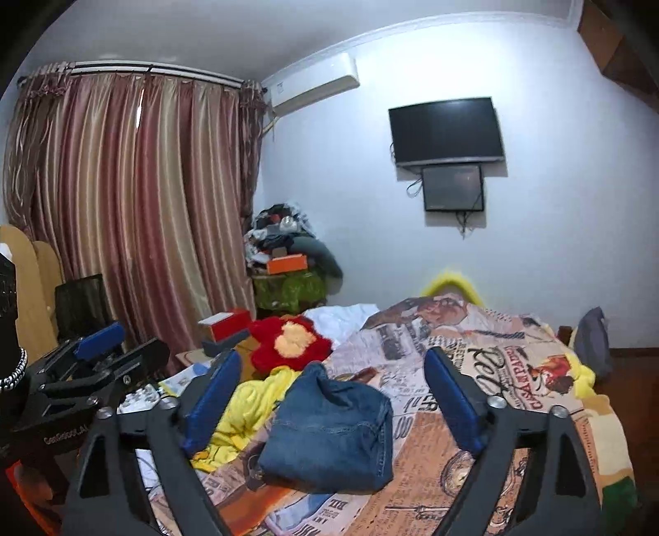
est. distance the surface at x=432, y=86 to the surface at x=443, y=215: 3.1 ft
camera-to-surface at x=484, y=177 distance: 4.2 ft
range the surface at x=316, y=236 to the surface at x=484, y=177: 4.6 ft
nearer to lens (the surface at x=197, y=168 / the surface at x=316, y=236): The surface at x=197, y=168
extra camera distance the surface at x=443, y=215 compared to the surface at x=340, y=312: 1.0 ft
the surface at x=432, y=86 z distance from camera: 4.2 ft
